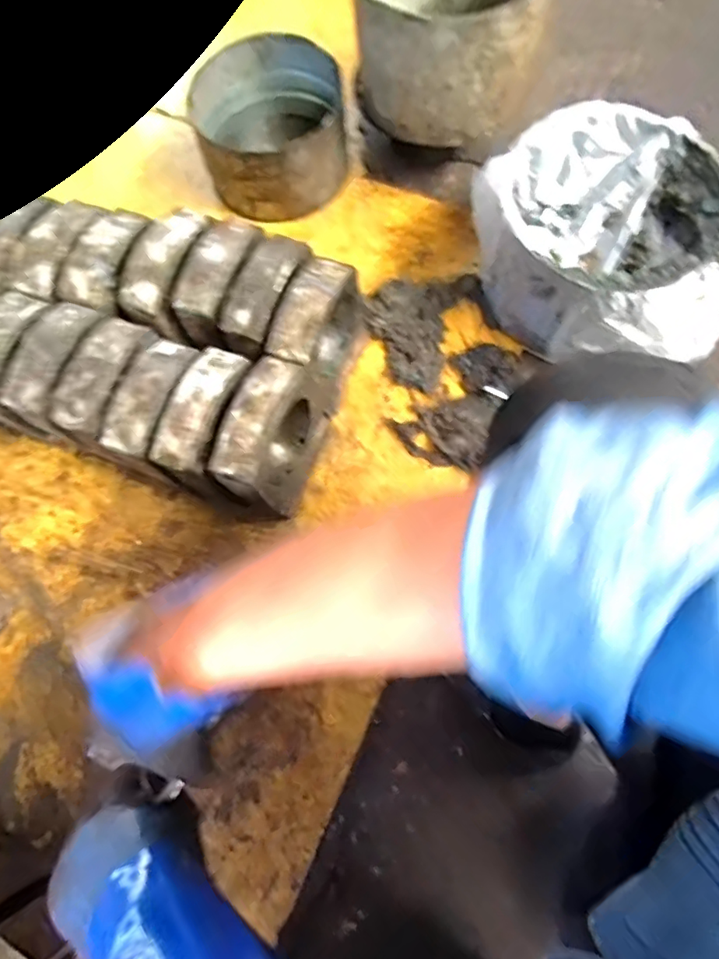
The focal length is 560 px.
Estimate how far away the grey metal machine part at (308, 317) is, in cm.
79.3
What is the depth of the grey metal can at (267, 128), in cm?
97.7
